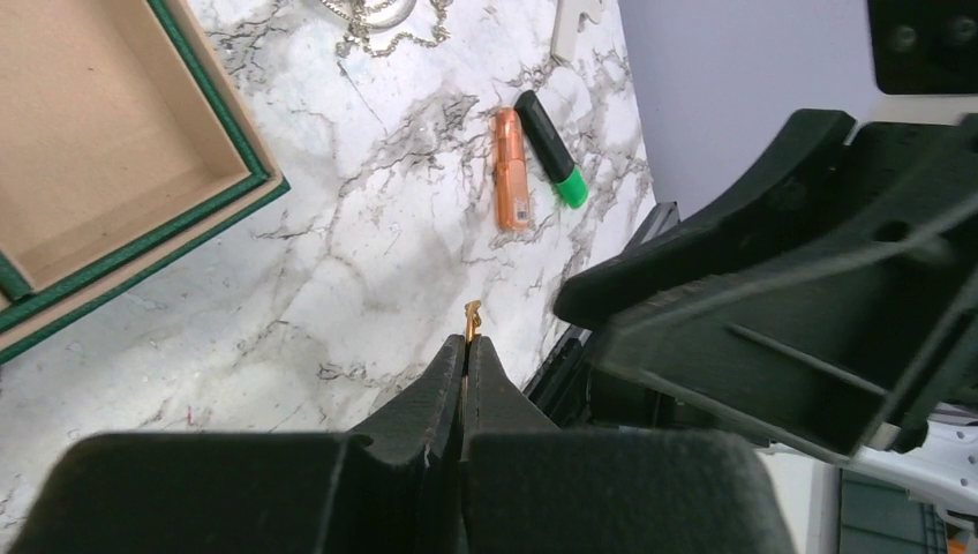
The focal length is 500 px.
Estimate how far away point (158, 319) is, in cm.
18.4
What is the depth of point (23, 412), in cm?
15.4
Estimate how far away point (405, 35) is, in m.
0.282
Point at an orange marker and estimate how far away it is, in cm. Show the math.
Location: (511, 156)
Endpoints: (507, 108), (514, 229)
Apparent size = √((514 − 507)² + (229 − 108)²) = 121 px
Actual size ≈ 8.4 cm
Distance from the camera = focal length × actual size / apparent size = 500 × 8.4 / 121 = 34.7 cm
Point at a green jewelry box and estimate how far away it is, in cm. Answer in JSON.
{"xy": [137, 164], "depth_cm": 14.4}
